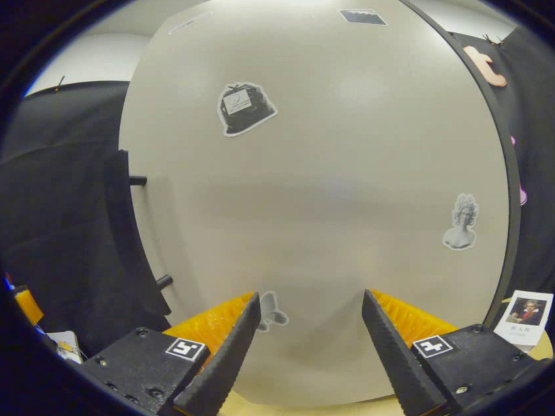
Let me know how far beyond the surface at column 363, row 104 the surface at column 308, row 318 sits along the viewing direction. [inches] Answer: Estimated 1.2 in.
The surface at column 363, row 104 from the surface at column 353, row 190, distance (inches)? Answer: About 2.8 in, straight-line.
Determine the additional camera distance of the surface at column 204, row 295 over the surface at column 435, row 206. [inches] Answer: By about 2.0 in.
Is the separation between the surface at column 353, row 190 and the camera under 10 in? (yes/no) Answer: Yes.
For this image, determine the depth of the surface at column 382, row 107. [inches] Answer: The surface at column 382, row 107 sits about 4.7 in away.
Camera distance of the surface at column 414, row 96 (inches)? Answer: That's 4.4 in.
